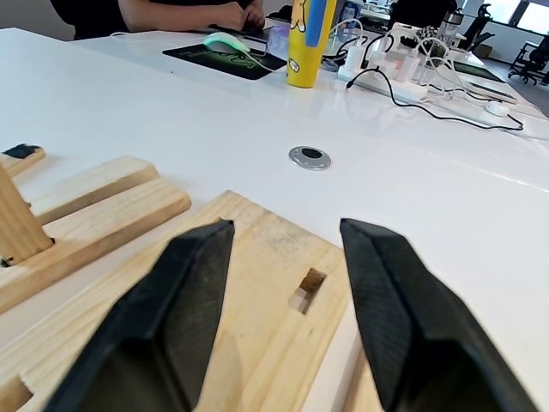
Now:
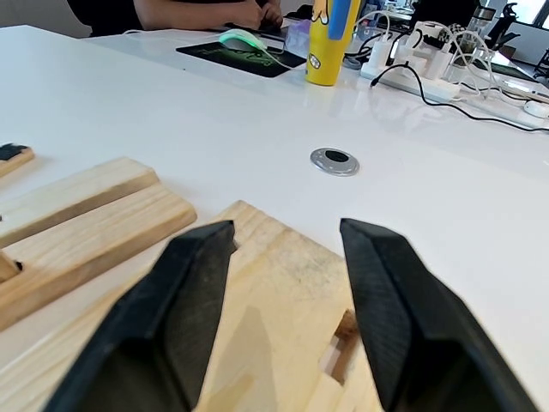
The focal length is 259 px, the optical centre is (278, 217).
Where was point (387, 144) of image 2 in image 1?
[357, 142]
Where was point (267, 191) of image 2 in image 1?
[251, 183]
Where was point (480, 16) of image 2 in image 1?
[450, 21]
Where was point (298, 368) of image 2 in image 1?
[272, 305]
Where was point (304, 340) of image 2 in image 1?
[277, 288]
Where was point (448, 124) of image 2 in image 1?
[413, 123]
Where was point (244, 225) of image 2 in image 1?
[232, 209]
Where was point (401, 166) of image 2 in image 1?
[367, 160]
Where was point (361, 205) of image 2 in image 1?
[331, 194]
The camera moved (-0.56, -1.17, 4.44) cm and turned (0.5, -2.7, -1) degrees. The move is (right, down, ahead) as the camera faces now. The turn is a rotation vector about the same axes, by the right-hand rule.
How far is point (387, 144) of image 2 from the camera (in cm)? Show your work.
Match in image 1: (357, 142)
Lens distortion: small
Corrected for the turn = (357, 142) rotated by (-0.5, 2.7, 1) degrees = (372, 145)
Shift in x = 372 − 387 = -15 px
Pixels from centre = 372 − 278 = 94 px
Depth = (focal length × move right − pixels from centre × move ahead) ÷ shift = (259 × (-0.56) − 94 × 4.44) ÷ (-15) = (-145.04 − 417.36) ÷ (-15) = -562.4 ÷ (-15) = 37.5 cm
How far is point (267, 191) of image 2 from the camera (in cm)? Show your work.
Match in image 1: (251, 183)
Lens distortion: small
Corrected for the turn = (251, 183) rotated by (-0.5, 2.7, 1) degrees = (264, 185)
Shift in y = 185 − 191 = -6 px, too small to triangulate
Estimated depth ≈ 25.3 cm
